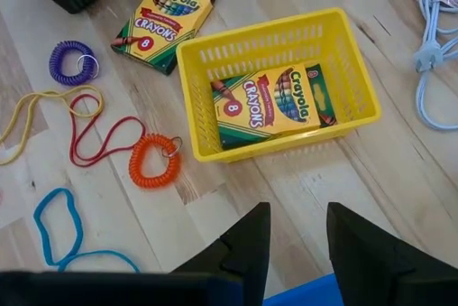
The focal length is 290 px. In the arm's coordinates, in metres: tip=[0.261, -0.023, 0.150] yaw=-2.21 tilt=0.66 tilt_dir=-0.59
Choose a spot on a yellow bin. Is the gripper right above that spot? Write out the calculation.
Yellow bin: at (309, 37)
Where the gripper would land: (289, 237)
Gap right in the image ≈ 0.021 m
Gap up in the image ≈ 0.183 m
Image right, in the arm's axes = (cos(yaw), sin(yaw)) = (cos(-2.21), sin(-2.21)) = (-0.597, -0.803)
Image up, in the arm's axes = (-sin(yaw), cos(yaw)) = (0.803, -0.597)
Move = gap right * image right + gap up * image up = 0.021 * (-0.597, -0.803) + 0.183 * (0.803, -0.597) = (0.134, -0.126) m
New position = tip + move = (0.261, -0.023) + (0.134, -0.126) = (0.395, -0.149) m
Length of the move = sqrt(0.134^2 + (-0.126)^2) = 0.184 m
Lined up (within 0.02 m)? 0.184 >= 0.02, so no
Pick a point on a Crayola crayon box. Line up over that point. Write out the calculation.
Crayola crayon box: at (265, 107)
Where the gripper would land: (289, 237)
Gap right in the image ≈ -0.022 m
Gap up in the image ≈ 0.120 m
Image right, in the arm's axes = (cos(yaw), sin(yaw)) = (cos(-2.21), sin(-2.21)) = (-0.597, -0.803)
Image up, in the arm's axes = (-sin(yaw), cos(yaw)) = (0.803, -0.597)
Move = gap right * image right + gap up * image up = -0.022 * (-0.597, -0.803) + 0.120 * (0.803, -0.597) = (0.109, -0.054) m
New position = tip + move = (0.261, -0.023) + (0.109, -0.054) = (0.370, -0.077) m
Length of the move = sqrt(0.109^2 + (-0.054)^2) = 0.122 m
Lined up already (within 0.02 m)? 0.122 >= 0.02, so no
